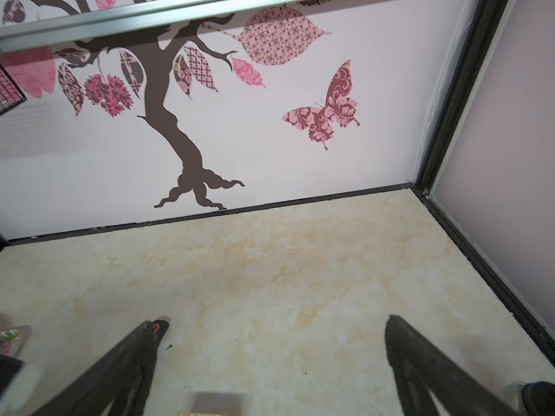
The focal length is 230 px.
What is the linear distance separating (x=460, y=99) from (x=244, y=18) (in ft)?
1.577

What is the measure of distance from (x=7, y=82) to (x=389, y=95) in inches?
29.56

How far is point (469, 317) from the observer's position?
398mm

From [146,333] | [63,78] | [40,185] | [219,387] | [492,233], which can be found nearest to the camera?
[146,333]

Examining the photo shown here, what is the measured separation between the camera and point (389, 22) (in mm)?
443

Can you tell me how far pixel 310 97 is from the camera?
20.41 inches

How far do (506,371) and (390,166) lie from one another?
1.450 feet

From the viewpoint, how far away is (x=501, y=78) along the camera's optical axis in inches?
17.03

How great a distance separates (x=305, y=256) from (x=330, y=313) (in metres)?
0.123

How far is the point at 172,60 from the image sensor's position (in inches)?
17.38

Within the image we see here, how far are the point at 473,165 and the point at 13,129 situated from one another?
3.304ft

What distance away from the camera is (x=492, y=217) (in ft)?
1.613

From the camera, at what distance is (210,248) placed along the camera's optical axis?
21.77 inches

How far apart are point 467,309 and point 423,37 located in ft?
1.587

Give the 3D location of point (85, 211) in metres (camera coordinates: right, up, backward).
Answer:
(-0.530, -0.008, -0.628)

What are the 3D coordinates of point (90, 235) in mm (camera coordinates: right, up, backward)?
(-509, -69, -622)

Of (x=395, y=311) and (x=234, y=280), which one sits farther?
(x=234, y=280)

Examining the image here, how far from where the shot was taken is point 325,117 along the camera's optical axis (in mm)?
552

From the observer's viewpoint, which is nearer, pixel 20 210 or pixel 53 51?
pixel 53 51

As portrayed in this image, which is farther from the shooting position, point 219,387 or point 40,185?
point 40,185

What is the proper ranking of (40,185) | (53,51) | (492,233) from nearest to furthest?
(53,51) → (492,233) → (40,185)

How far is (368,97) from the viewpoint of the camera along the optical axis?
1.748 ft

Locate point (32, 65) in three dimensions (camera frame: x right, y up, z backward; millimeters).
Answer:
(-461, 250, -414)
